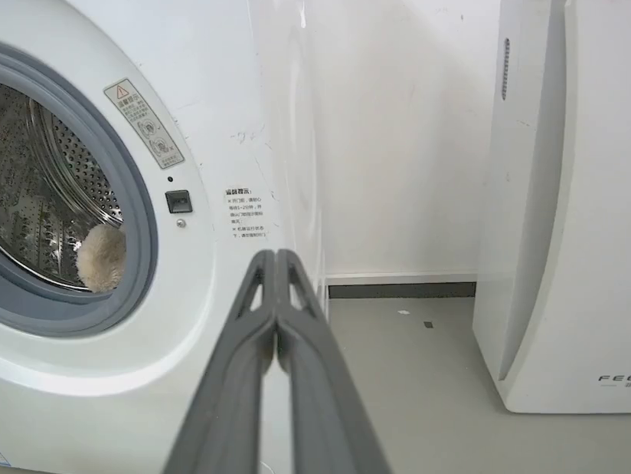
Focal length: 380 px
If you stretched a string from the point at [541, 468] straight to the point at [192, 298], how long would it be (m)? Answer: 0.583 m
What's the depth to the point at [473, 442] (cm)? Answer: 63.5 cm
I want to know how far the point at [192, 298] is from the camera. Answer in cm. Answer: 39.6 cm
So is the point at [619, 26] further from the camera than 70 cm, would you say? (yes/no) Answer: no
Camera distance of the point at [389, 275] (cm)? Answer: 94.9 cm
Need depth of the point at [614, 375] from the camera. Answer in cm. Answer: 60.0 cm
